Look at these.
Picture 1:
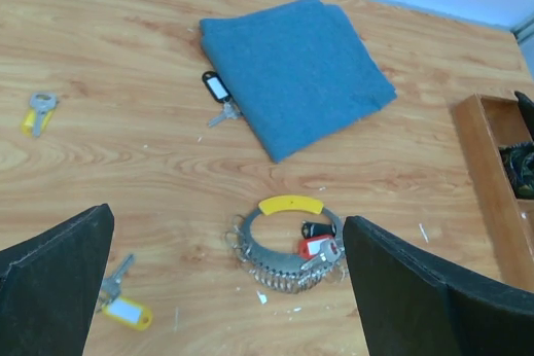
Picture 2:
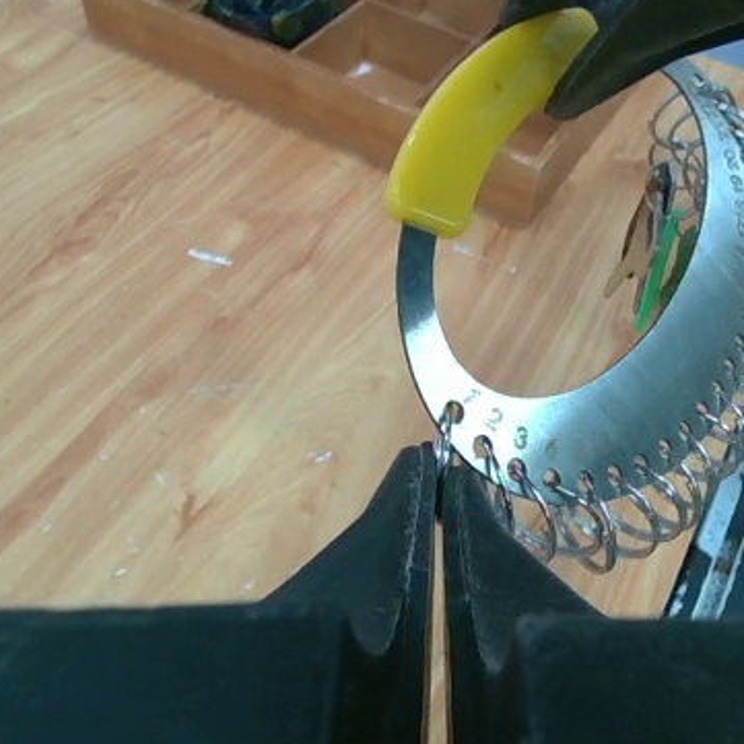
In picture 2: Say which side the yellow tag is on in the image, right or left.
right
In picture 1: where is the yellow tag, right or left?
left
